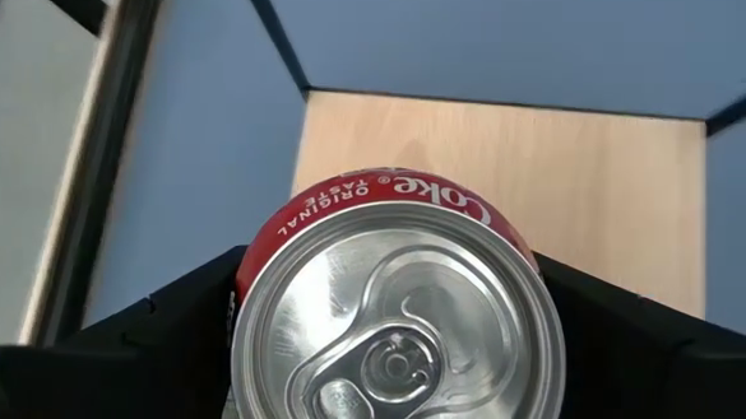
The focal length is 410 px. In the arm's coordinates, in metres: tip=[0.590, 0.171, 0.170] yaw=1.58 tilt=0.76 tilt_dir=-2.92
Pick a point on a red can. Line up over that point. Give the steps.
Red can: pixel (395, 310)
Where the gripper would land: (379, 265)
Offset right in the picture ≈ 0.006 m
Offset up in the picture ≈ -0.015 m
Picture right, in the arm's axes = (cos(yaw), sin(yaw)) = (cos(1.58), sin(1.58)) = (-0.009, 1.000)
Picture up, in the arm's axes = (-sin(yaw), cos(yaw)) = (-1.000, -0.009)
Move = offset right * picture right + offset up * picture up = 0.006 * (-0.009, 1.000) + (-0.015) * (-1.000, -0.009) = (0.015, 0.006) m
Target = tip + move = (0.590, 0.171) + (0.015, 0.006) = (0.605, 0.177) m
Length of the move = sqrt(0.015^2 + 0.006^2) = 0.016 m
Lined up before moving (within 0.02 m)? 0.016 < 0.02, so yes
